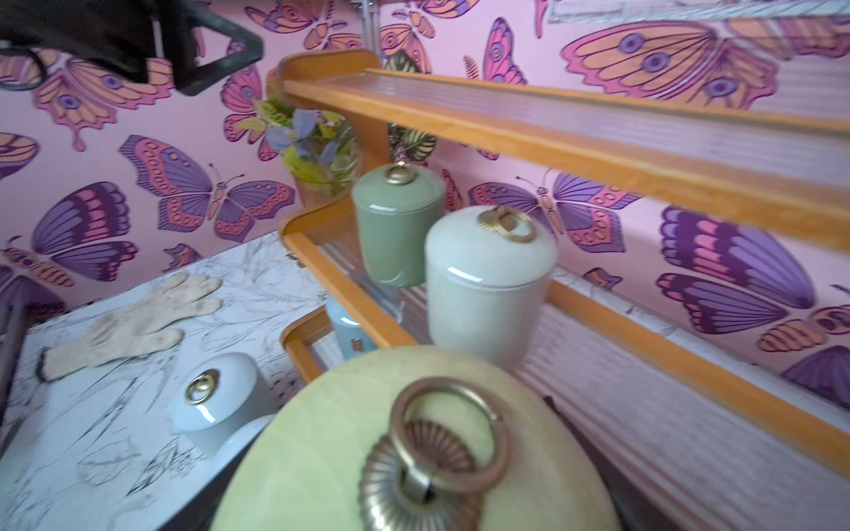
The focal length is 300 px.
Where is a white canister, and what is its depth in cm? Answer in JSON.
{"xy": [491, 253], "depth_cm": 15.8}
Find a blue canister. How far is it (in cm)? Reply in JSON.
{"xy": [355, 341], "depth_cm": 31.7}
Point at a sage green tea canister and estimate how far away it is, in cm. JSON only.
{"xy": [399, 194], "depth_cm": 21.8}
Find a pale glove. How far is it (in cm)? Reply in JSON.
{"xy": [128, 334], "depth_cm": 42.4}
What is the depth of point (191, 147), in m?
0.560
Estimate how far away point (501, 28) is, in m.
0.474
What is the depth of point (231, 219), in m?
0.655
